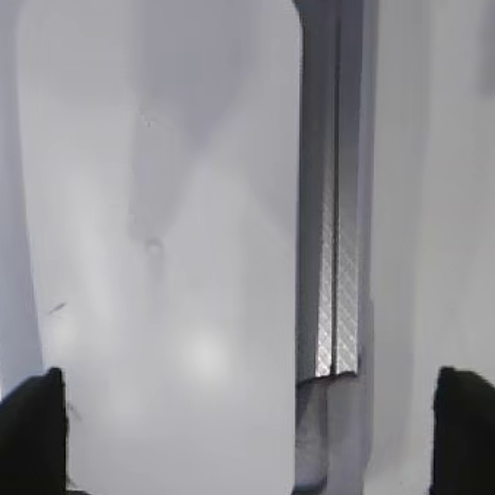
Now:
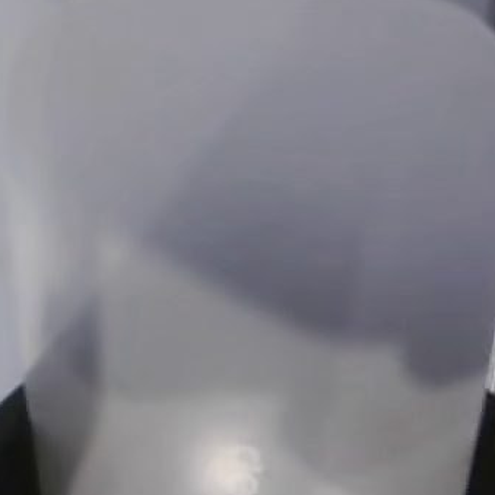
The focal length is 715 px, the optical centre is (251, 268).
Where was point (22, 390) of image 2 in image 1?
on the gripper
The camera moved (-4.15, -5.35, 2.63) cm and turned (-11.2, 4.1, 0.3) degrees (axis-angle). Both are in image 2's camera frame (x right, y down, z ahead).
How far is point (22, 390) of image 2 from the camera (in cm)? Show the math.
Match in image 1: it moves with the camera, so can't triangulate
Estimated depth ~ 10.5 cm
